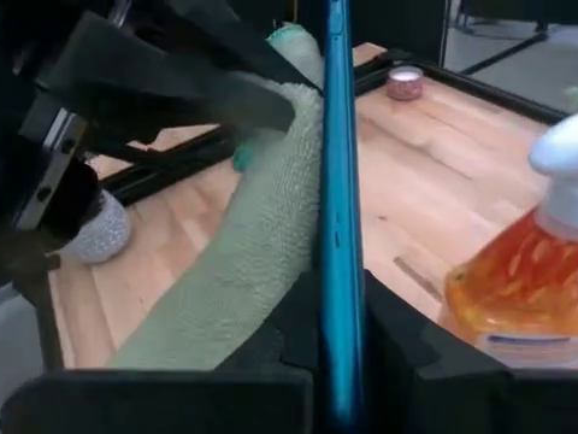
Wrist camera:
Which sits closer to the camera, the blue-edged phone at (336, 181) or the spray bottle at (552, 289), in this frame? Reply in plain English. In this photo, of the blue-edged phone at (336, 181) and the spray bottle at (552, 289), the one closer to the camera is the blue-edged phone.
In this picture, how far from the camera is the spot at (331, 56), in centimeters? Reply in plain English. The estimated depth of the spot at (331, 56) from the camera is 11.2 centimeters.
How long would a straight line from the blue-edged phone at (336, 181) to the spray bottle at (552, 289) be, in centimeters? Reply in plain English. The actual distance between the blue-edged phone at (336, 181) and the spray bottle at (552, 289) is close to 17.8 centimeters.
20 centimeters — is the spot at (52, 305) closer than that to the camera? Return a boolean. false
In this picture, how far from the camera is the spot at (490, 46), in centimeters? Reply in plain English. The camera is separated from the spot at (490, 46) by 251.2 centimeters.
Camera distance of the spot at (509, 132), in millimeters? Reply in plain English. Measured from the camera, the spot at (509, 132) is 585 millimeters away.
